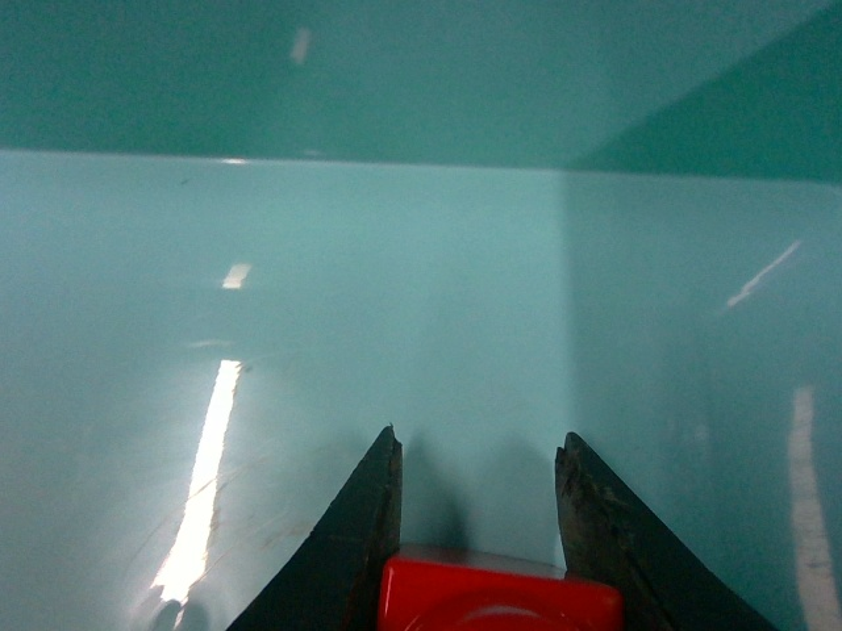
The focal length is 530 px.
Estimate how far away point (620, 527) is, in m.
0.074
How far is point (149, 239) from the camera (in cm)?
13.2
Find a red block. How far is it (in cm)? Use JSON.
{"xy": [499, 598], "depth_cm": 7.1}
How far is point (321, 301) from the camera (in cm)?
12.5
